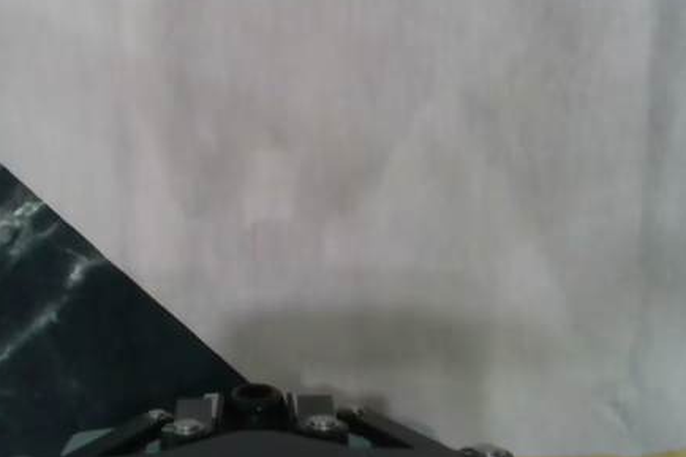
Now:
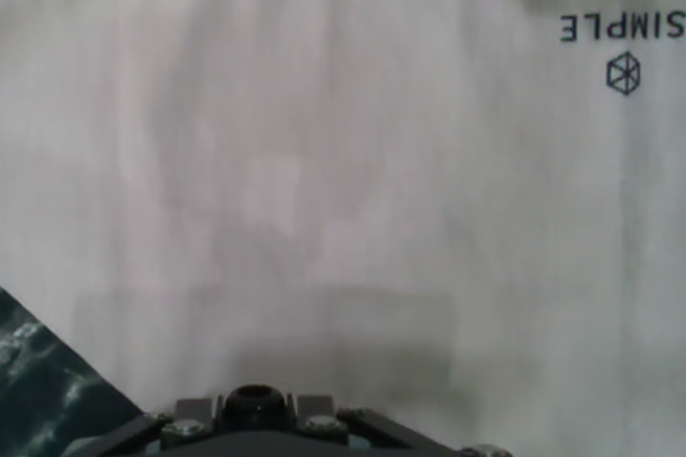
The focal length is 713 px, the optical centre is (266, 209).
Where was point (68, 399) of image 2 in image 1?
[71, 280]
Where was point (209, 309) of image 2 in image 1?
[216, 190]
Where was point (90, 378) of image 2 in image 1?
[94, 259]
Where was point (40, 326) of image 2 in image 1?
[41, 205]
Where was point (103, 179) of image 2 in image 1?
[106, 50]
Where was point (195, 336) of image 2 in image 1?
[201, 218]
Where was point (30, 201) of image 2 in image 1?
[29, 73]
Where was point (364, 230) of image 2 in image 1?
[379, 109]
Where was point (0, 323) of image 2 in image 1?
[0, 201]
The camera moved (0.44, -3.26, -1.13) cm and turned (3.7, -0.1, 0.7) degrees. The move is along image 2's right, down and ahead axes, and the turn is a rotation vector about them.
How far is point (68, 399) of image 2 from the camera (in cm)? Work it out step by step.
Same point in image 1: (71, 280)
Lens distortion: small
Without the rotation = (71, 280) rotated by (-3.7, 0.1, -0.7) degrees = (72, 329)
Parallax in y = 329 - 399 = -70 px
Pixels from centre = 329 - 209 = 120 px
Depth = (focal length * move down - pixels from centre * move ahead) / parallax = (713 * (-3.26) - 120 * (-1.13)) / (-70) = (-2324.38 - (-135.6)) / (-70) = -2188.78 / (-70) = 31.3 cm
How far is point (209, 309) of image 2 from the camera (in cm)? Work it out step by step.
Same point in image 1: (216, 190)
Lens distortion: small
Without the rotation = (216, 190) rotated by (-3.7, 0.1, -0.7) degrees = (217, 237)
Parallax in y = 237 - 309 = -72 px
Pixels from centre = 237 - 209 = 28 px
Depth = (focal length * move down - pixels from centre * move ahead) / parallax = (713 * (-3.26) - 28 * (-1.13)) / (-72) = (-2324.38 - (-31.64)) / (-72) = -2292.74 / (-72) = 31.8 cm
